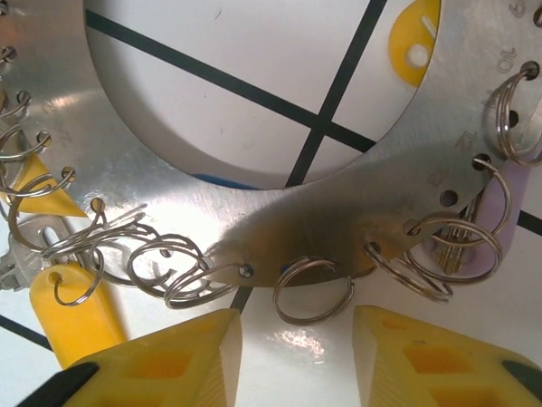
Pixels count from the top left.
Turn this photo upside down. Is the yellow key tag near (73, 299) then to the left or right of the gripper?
right

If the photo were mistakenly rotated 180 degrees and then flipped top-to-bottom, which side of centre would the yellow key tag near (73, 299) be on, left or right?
right

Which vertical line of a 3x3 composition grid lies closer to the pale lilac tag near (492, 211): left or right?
right

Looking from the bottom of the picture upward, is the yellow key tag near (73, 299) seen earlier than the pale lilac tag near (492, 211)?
yes

